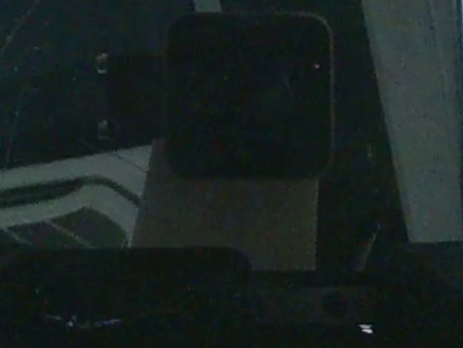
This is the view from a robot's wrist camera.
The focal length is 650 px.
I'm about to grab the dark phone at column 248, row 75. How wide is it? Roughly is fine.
Close to 2 cm.
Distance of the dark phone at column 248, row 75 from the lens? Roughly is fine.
About 8 cm.
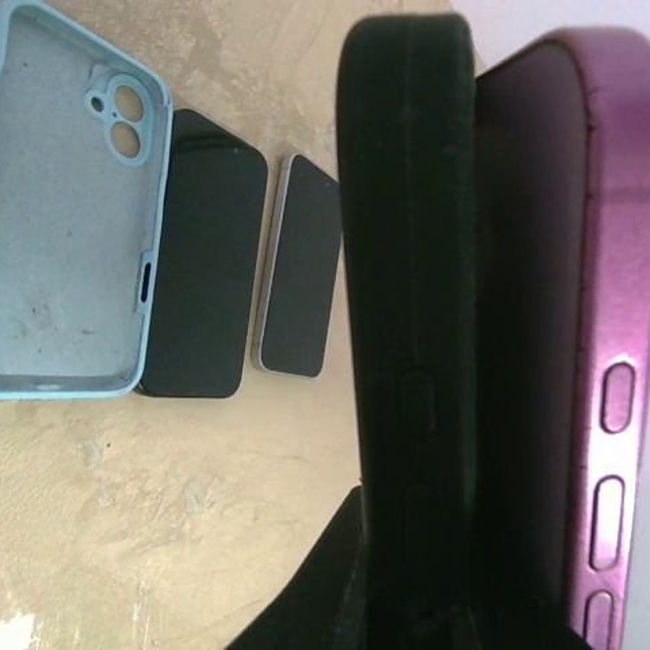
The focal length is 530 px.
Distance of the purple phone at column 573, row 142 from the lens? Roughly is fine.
About 5 cm.
